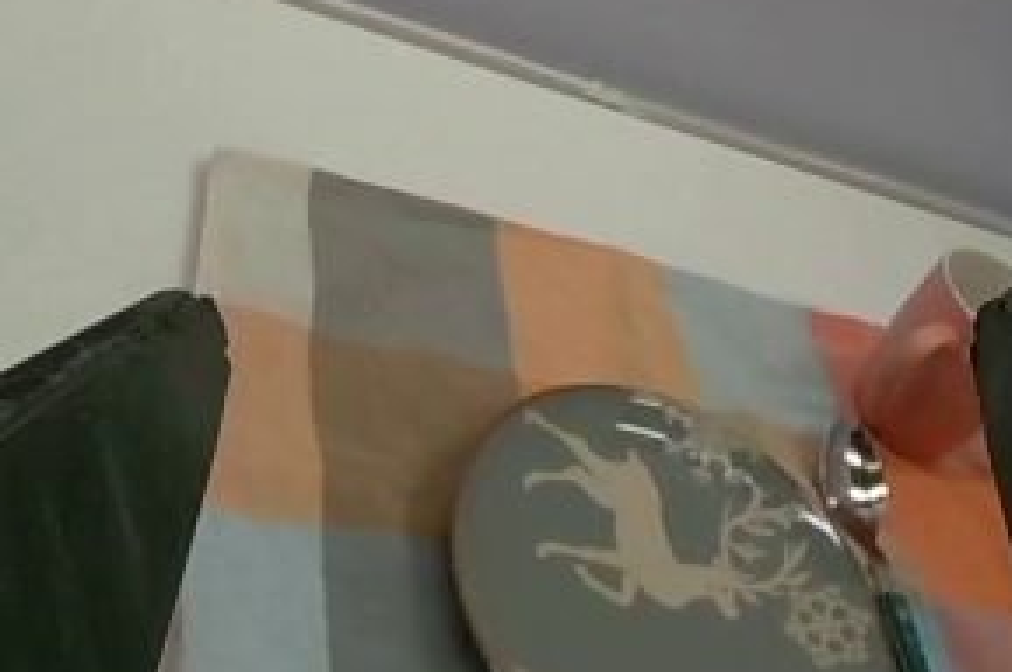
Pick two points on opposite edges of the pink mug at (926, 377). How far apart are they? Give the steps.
True span: about 11.3 cm
Opposite edges: (905, 453), (963, 251)
Span in pixels = sqrt((963 - 905)^2 + (453 - 251)^2) = 210 px
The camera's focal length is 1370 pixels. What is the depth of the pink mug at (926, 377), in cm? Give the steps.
Depth = focal length * true span / span in pixels = 1370 * 11.3 / 210 = 73.7 cm
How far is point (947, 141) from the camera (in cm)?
100.5
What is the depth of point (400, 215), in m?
0.680
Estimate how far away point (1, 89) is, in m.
0.609
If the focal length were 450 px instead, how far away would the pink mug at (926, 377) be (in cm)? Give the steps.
Depth = focal length * true span / span in pixels = 450 * 11.3 / 210 = 24.2 cm
